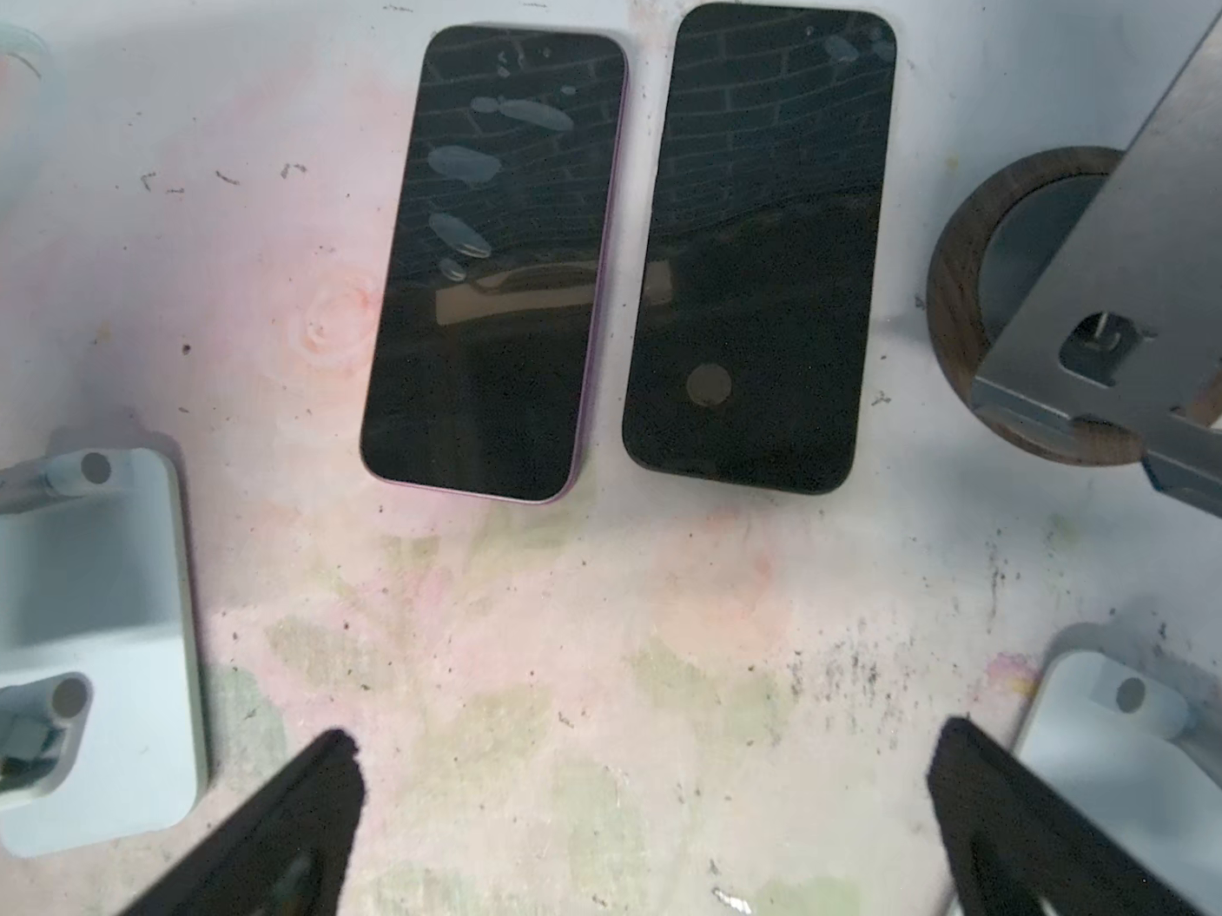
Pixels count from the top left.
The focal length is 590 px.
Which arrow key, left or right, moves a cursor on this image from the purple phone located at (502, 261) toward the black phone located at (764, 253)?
right
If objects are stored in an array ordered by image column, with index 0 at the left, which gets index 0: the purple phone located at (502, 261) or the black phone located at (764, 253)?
the purple phone
